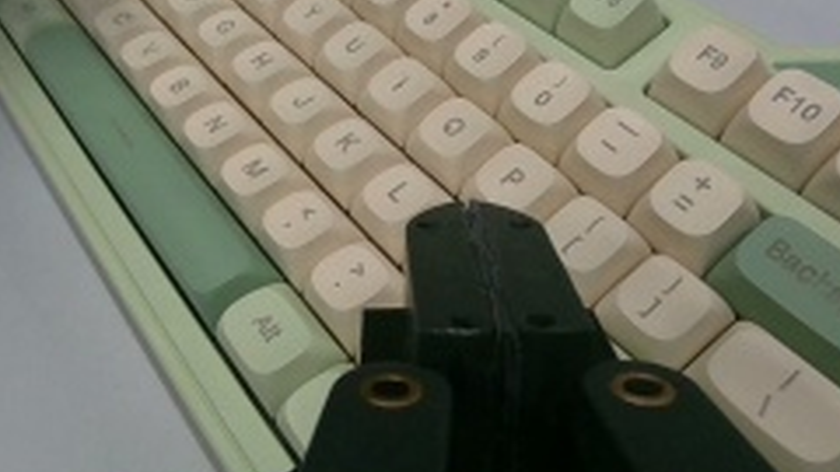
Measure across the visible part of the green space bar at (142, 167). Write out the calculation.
Real size: about 1.8 cm
Opposite edges: (112, 190), (177, 143)
Size in pixels = sqrt((177 - 112)^2 + (190 - 143)^2) = 80 px
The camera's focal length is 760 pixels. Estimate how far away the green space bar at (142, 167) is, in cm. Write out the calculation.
Depth = focal length * real size / size in pixels = 760 * 1.8 / 80 = 17.1 cm
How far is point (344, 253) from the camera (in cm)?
15.0
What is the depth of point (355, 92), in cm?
18.0
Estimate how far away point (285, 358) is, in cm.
14.0
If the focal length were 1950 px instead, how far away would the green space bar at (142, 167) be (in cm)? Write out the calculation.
Depth = focal length * real size / size in pixels = 1950 * 1.8 / 80 = 43.9 cm
